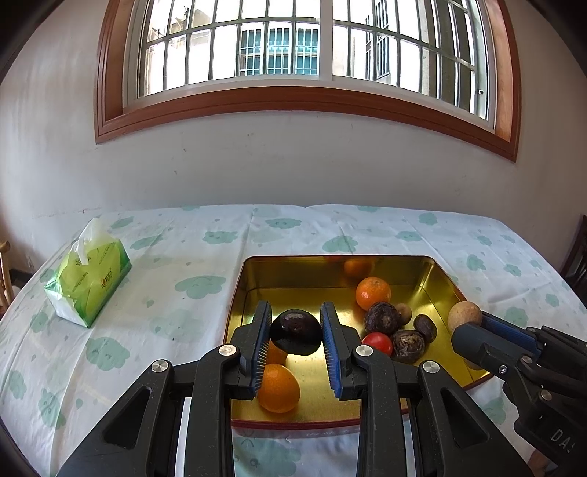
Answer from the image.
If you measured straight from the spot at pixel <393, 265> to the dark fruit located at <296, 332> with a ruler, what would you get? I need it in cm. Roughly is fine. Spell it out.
Nineteen centimetres
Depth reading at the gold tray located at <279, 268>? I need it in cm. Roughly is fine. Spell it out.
Twenty-five centimetres
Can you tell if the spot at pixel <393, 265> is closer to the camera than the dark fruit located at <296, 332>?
No
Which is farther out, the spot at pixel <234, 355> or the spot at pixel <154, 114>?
The spot at pixel <154, 114>
